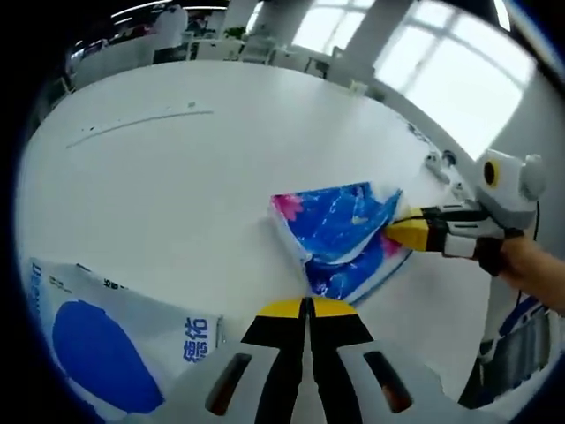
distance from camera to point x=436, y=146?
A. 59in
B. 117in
A.
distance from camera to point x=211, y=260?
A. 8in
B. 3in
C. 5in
C.
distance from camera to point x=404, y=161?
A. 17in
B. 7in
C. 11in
A.
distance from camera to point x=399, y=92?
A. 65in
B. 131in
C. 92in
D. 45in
A.
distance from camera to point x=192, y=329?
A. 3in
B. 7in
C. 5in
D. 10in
A.
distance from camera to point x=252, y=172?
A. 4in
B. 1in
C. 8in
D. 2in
C.
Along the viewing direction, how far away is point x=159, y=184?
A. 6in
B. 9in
A.
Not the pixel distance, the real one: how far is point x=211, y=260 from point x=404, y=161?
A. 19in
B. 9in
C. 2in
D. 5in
A.
